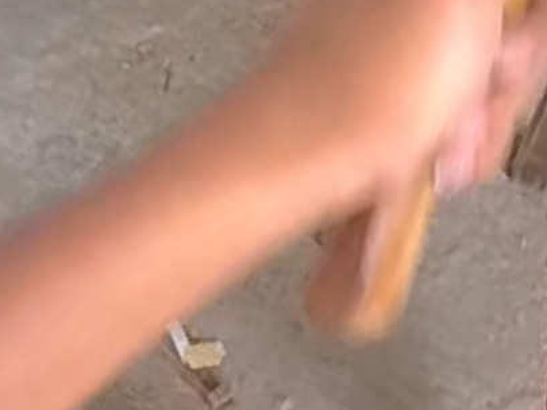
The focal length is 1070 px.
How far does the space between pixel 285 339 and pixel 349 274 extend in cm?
43.3

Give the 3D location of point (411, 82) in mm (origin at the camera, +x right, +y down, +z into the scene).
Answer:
(33, -29, 250)

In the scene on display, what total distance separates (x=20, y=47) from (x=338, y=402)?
0.383 m

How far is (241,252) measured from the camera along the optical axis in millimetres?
269

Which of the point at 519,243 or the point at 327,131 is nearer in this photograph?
the point at 327,131

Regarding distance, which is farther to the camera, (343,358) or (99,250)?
(343,358)

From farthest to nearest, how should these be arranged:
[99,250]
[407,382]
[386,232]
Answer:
[407,382] → [386,232] → [99,250]

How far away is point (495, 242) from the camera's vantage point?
779 millimetres

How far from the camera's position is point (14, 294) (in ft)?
0.834

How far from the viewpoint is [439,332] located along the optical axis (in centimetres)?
73.7

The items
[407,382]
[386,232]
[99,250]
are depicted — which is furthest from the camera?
[407,382]

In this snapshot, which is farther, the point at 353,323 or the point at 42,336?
the point at 353,323

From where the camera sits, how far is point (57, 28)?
87.1 centimetres

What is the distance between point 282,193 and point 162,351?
1.523 ft

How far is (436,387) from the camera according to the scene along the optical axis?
71.6cm

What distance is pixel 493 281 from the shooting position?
76.5 cm

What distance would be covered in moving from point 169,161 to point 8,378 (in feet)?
0.210

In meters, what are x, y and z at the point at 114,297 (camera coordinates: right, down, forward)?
(-0.038, 0.022, 0.260)

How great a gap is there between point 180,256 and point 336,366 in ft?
1.554

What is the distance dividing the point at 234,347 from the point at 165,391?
0.057 meters

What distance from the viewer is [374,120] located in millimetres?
254

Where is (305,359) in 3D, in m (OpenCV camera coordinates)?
(0.022, 0.103, 0.723)

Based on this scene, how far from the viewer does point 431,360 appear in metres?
0.726
